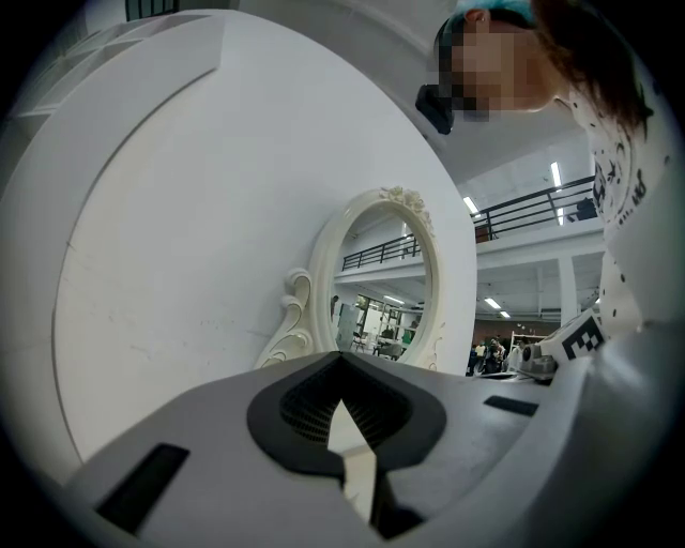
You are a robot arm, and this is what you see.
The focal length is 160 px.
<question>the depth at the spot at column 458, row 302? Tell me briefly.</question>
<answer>The depth is 763 mm.</answer>
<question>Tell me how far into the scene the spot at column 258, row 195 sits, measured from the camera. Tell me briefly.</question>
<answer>357 mm, roughly.</answer>
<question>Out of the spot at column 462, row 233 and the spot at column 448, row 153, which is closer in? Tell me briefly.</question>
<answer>The spot at column 462, row 233 is closer.</answer>
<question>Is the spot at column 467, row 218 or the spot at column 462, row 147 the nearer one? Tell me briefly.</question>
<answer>Looks like the spot at column 467, row 218.</answer>
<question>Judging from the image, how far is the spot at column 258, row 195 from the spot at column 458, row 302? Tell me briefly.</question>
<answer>I'd say 1000 mm.</answer>
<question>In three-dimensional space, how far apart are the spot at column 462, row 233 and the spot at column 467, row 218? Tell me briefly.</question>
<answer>Roughly 246 mm in a straight line.</answer>
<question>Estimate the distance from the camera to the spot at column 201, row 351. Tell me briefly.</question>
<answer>272 mm or so.</answer>
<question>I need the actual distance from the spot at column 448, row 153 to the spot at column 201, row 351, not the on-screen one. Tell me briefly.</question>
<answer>It's about 5511 mm.</answer>
